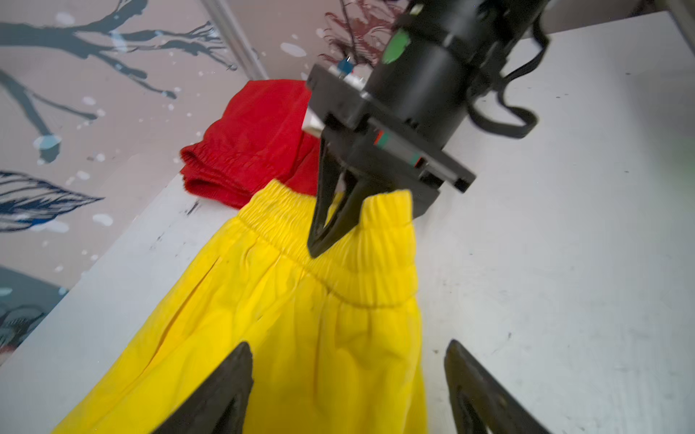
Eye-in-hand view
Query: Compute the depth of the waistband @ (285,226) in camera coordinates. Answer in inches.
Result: Its depth is about 9.3 inches.
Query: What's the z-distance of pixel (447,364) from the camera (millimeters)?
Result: Close to 92 millimeters.
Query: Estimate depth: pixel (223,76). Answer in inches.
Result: Pixel (223,76) sits about 23.8 inches away.
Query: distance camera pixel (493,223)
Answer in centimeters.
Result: 20.2 centimeters or so.
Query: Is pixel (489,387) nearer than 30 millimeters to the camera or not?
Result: No
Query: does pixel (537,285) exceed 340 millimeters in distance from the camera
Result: No
